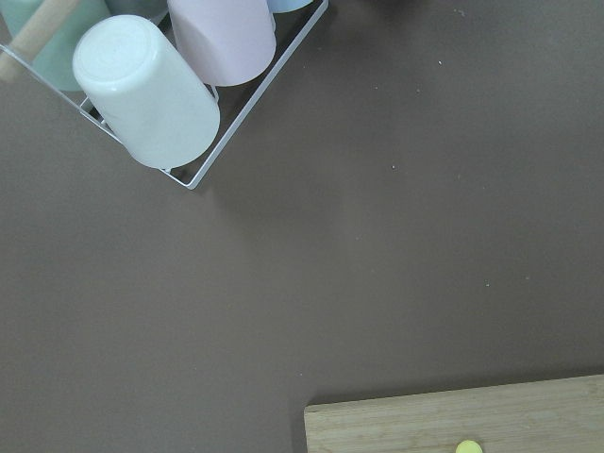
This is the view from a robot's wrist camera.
[request] Has point (455, 387) got more than 20 cm of space between it and the camera?
[reply] yes
[request] distance point (117, 198) and point (394, 241)
Use centimeters. Digits only.
[reply] 26.0
[request] Work out how far point (520, 360) is from the camera's viewpoint. Use centimeters. Digits only.
[reply] 37.8
